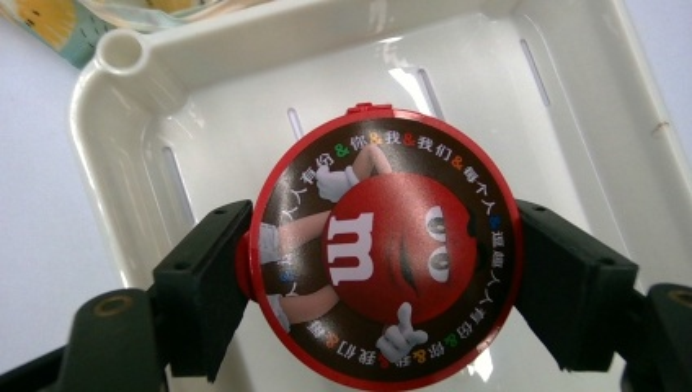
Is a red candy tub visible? Yep
